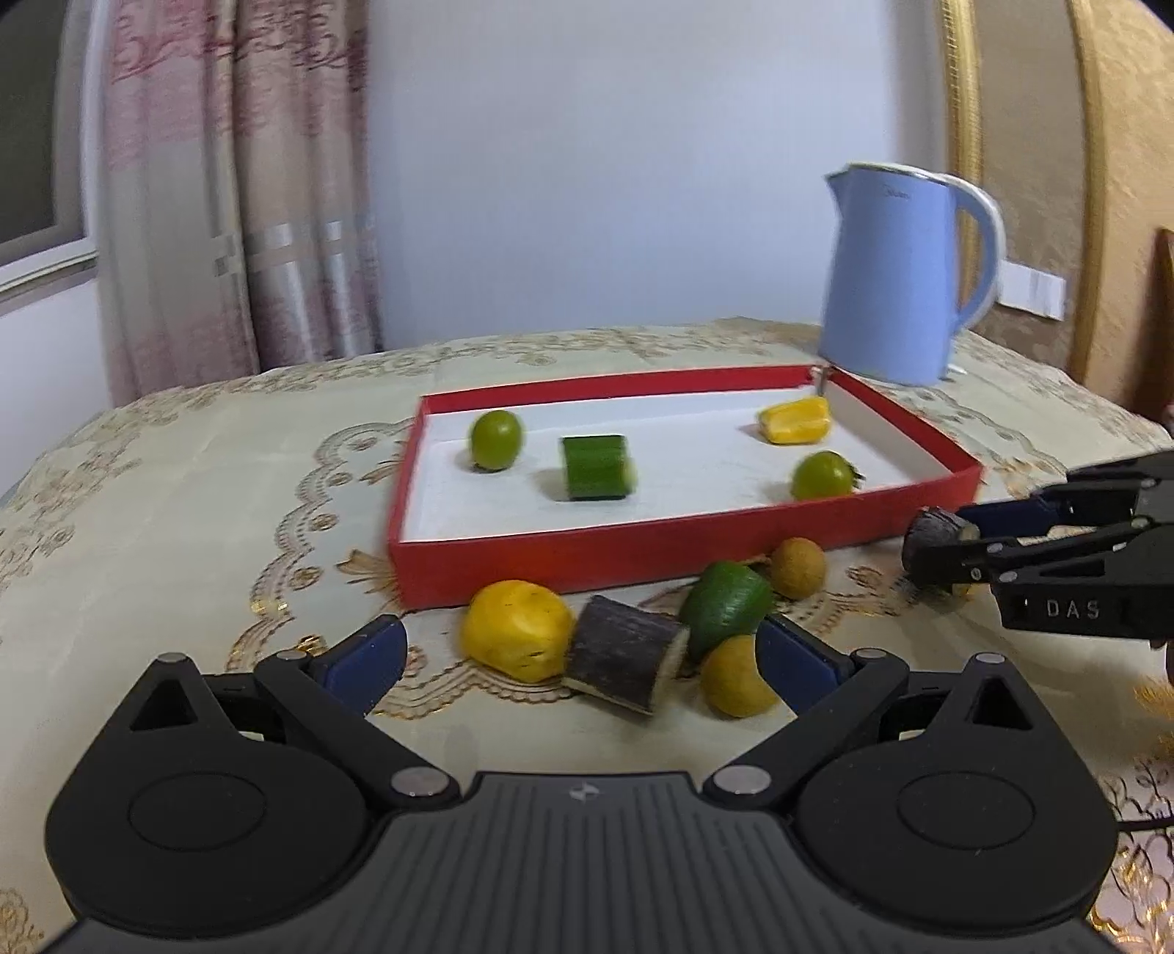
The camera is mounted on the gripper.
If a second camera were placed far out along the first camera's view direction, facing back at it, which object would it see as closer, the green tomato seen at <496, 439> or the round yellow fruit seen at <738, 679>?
the green tomato

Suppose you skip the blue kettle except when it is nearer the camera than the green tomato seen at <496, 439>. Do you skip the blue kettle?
yes

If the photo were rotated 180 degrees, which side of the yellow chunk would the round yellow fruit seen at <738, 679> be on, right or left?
left

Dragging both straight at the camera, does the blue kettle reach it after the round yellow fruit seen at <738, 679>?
yes

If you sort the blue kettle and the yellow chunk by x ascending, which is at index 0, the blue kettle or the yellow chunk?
the yellow chunk

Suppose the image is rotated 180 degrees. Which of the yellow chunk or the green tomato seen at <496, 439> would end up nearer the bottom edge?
the green tomato

